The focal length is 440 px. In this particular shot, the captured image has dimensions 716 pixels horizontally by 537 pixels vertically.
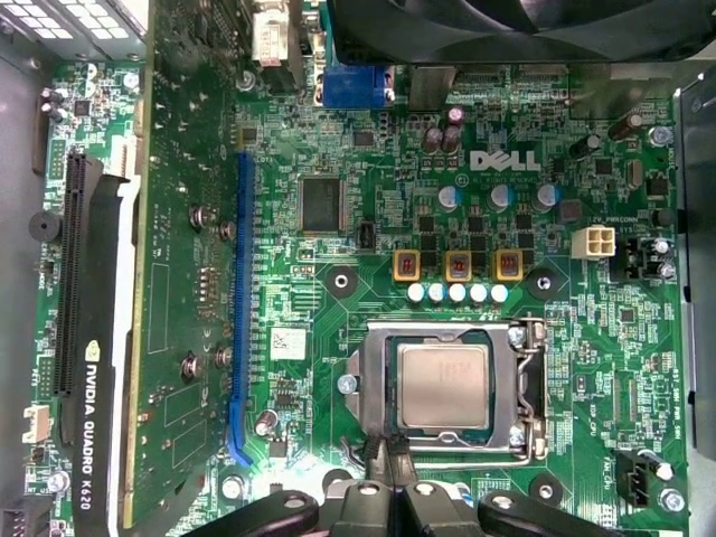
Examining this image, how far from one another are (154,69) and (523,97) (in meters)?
0.13

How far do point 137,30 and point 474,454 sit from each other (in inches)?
7.80

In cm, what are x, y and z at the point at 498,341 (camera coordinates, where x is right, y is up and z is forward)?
(5.1, -2.5, 16.0)

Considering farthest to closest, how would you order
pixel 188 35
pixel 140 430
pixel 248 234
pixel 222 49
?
pixel 248 234 → pixel 222 49 → pixel 188 35 → pixel 140 430

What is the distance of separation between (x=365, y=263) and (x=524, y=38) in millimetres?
88

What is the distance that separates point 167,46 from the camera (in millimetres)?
107

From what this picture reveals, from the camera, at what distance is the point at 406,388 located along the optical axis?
16.0 centimetres

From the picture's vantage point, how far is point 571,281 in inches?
6.46

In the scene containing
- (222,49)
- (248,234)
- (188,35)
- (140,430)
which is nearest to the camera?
(140,430)

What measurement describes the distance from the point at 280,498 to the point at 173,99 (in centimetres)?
9.8

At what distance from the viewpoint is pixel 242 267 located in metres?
0.16

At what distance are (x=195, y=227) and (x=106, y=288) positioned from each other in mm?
31

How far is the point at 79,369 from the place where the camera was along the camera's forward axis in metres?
0.10

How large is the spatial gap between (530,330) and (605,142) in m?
0.08

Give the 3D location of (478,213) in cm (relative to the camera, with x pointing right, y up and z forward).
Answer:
(4.5, 2.3, 16.7)

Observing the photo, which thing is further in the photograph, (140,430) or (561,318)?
(561,318)

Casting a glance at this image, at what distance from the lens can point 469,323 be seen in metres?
0.16

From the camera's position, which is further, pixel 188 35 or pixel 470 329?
pixel 470 329

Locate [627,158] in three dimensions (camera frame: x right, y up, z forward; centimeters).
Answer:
(10.2, 4.4, 16.7)

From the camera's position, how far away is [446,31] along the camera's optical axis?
0.11 meters

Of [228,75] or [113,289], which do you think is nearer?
[113,289]

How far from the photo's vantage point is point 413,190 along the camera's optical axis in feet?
0.56

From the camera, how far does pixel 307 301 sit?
16.8cm
